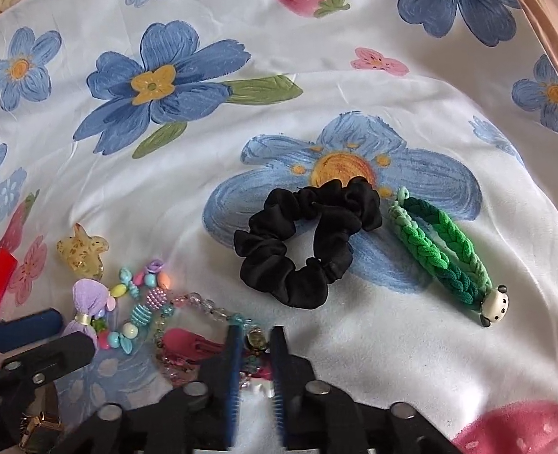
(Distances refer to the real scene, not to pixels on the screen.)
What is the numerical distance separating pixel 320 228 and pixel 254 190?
64 millimetres

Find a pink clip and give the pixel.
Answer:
(187, 344)

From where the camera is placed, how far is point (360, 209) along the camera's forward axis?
129mm

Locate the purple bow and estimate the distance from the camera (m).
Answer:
[89,305], 0.131 m

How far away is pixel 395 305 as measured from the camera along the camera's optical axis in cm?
12.1

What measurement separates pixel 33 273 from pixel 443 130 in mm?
407

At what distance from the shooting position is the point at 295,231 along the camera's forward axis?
0.14 metres

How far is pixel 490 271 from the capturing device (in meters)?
0.12

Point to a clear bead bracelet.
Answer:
(201,305)

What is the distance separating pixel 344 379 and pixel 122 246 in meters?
0.16

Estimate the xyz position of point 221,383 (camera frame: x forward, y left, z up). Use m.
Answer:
(0.077, 0.018, -0.049)

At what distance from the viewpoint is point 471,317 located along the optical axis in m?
0.11

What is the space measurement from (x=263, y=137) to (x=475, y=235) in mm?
178

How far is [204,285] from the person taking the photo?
146 millimetres

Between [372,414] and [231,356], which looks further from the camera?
[231,356]

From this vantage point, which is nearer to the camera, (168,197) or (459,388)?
(459,388)

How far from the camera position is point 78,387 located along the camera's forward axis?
11.9cm

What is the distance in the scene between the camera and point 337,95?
265 millimetres

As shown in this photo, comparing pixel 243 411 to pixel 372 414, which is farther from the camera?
pixel 243 411

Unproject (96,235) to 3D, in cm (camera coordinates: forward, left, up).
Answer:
(18.9, 14.4, -0.3)
